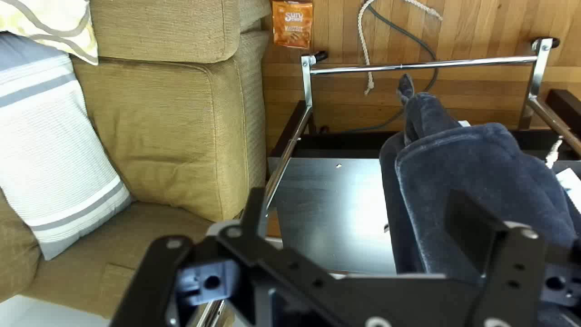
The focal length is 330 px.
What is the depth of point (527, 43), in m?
1.05
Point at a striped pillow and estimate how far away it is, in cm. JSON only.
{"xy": [61, 184], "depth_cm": 97.2}
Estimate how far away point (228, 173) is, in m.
1.01
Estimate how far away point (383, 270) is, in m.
1.08
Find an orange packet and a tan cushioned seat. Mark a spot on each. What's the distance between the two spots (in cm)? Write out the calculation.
Orange packet: at (295, 23), depth ≈ 115.5 cm
Tan cushioned seat: at (184, 31), depth ≈ 78.2 cm
Gap across the image ≈ 31.8 cm
Depth gap = 115.5 - 78.2 = 37.3 cm
Straight-line distance = √(gap across the image² + depth gap²) = √(31.8² + 37.3²) = 49.0 cm
